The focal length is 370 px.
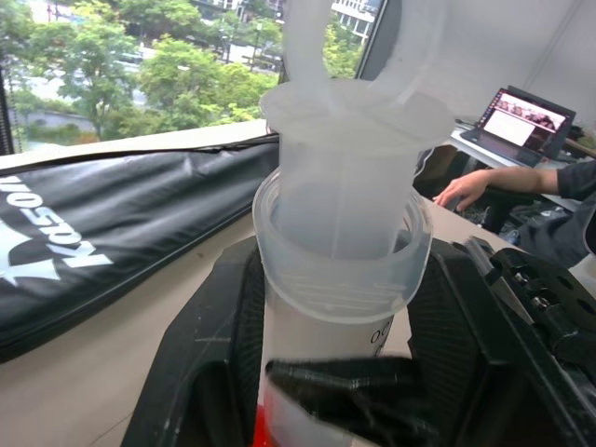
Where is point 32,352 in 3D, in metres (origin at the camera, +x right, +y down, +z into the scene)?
(-0.179, 0.084, 0.247)

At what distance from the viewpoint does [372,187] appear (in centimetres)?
7.1

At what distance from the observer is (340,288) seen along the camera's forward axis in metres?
0.077

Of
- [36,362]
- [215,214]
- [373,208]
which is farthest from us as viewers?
[215,214]

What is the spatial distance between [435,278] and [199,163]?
41.5 cm

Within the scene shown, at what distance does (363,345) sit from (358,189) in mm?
38

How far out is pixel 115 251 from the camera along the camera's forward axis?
0.307m

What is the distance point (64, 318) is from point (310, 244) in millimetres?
246

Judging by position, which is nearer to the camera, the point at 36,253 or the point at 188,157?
the point at 36,253

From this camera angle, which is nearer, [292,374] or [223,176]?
[292,374]

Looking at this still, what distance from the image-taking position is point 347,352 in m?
0.088

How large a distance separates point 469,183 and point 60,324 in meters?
0.885

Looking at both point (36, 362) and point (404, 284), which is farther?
point (36, 362)

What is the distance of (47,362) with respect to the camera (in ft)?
0.805

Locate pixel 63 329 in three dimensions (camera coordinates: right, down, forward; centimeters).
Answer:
(-16.3, 7.0, 25.5)

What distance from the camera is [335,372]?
0.289ft

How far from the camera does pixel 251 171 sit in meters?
0.485

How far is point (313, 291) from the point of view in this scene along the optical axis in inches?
3.08

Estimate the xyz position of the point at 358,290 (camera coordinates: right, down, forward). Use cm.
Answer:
(1.3, 1.3, 7.7)

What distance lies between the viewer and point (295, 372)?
0.091 metres

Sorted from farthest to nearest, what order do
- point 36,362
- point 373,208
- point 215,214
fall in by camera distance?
point 215,214
point 36,362
point 373,208

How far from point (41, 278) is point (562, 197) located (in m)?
1.076
